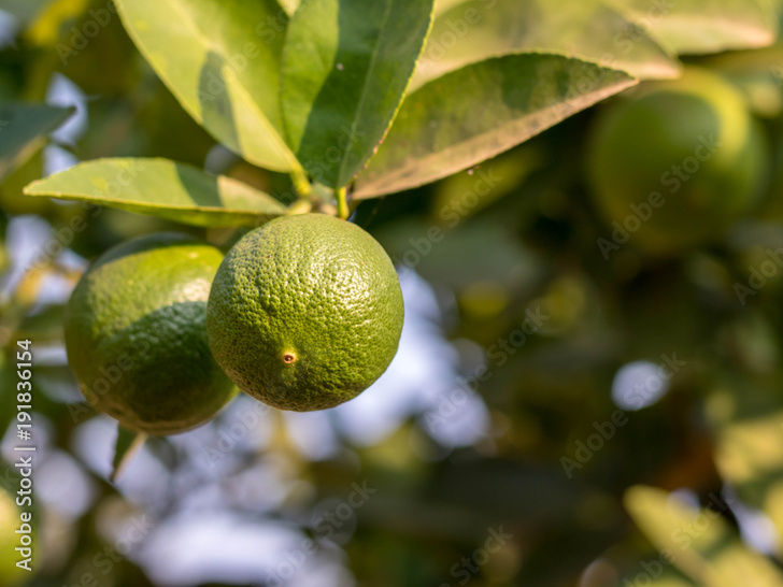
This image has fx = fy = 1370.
Of the surface at (287, 269) and the surface at (703, 23), which one is farther from the camera?
the surface at (703, 23)
What's the camera depth reading for the green lime fruit at (147, 334)?
about 31.6 cm
How far is the surface at (535, 95) from me, looking through this camera?
about 31.5 cm
depth of the surface at (175, 299)
about 32.0 cm
What is the Euclidean distance between the green lime fruit at (147, 334) and the surface at (287, 269)?
about 5.1 cm
